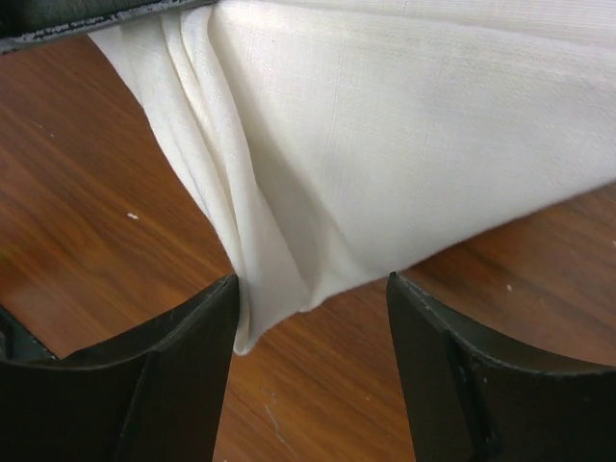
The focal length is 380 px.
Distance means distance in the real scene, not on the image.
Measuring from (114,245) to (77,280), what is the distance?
0.070 m

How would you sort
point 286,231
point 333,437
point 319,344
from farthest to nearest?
point 333,437 → point 319,344 → point 286,231

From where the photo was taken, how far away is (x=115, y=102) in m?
0.200

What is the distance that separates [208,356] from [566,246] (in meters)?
0.126

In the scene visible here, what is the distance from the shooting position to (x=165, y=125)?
15.3 cm

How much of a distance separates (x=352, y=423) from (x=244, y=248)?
0.454 feet

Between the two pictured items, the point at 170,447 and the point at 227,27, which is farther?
the point at 227,27

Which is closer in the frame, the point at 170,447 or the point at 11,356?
the point at 170,447

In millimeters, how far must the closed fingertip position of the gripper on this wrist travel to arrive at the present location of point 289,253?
17

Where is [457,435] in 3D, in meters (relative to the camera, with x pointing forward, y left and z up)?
(0.077, -0.029, -0.041)

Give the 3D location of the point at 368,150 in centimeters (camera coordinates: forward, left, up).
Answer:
(14.2, -2.0, 3.2)

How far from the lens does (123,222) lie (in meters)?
0.238

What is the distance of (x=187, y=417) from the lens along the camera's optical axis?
0.090 meters

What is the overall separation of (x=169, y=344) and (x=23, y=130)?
24.7cm

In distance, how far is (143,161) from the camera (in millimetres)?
208

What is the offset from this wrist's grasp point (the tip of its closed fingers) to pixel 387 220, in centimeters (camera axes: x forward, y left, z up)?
(-0.1, -2.9, 2.4)

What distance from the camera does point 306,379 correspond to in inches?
8.71

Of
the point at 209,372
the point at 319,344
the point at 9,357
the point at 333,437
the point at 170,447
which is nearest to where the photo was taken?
the point at 170,447

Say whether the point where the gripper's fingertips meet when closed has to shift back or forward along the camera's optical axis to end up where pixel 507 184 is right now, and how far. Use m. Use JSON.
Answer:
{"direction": "back", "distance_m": 0.019}

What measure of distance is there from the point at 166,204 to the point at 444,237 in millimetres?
151

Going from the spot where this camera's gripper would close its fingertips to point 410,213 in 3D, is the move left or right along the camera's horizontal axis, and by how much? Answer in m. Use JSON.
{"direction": "right", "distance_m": 0.038}

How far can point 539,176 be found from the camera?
0.415 ft

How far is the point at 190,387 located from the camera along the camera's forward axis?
0.092m

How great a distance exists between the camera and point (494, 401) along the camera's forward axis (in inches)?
2.40

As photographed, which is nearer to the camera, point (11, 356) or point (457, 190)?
point (457, 190)

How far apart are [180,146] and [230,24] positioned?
0.050m

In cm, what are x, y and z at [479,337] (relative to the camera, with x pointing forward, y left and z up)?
(8.4, -3.7, -2.3)
